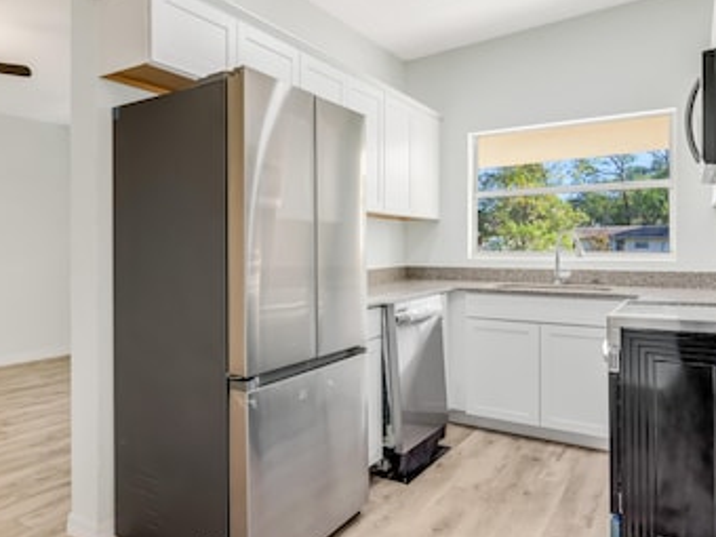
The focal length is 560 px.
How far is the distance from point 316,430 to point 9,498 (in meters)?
1.65

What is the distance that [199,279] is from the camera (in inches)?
76.9

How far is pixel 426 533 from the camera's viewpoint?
241 centimetres

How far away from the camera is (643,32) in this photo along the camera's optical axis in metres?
3.77

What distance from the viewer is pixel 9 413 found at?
3.96m

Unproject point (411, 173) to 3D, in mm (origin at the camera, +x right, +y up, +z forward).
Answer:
(364, 691, 4076)

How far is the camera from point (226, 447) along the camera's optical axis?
189 cm

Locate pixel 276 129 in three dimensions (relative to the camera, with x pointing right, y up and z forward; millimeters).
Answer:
(-303, 505, 1989)

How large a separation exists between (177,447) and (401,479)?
136cm

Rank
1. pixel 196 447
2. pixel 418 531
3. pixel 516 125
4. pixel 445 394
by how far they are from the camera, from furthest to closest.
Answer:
pixel 516 125 → pixel 445 394 → pixel 418 531 → pixel 196 447

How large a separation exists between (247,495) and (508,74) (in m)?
3.56

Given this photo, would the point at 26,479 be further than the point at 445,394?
No

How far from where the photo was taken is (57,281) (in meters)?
6.23

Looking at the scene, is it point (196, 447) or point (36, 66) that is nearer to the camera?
point (196, 447)

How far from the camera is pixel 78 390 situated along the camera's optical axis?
2282 mm

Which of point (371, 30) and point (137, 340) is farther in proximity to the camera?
point (371, 30)

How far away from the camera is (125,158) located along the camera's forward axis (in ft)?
7.11

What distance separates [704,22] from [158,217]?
3523mm

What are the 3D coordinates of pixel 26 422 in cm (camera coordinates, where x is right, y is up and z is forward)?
(-236, -108, 378)

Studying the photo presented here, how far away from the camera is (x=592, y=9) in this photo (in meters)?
3.88

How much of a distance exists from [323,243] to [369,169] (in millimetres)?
1436

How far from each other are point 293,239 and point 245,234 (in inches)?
10.5

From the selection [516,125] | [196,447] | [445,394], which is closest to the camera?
[196,447]
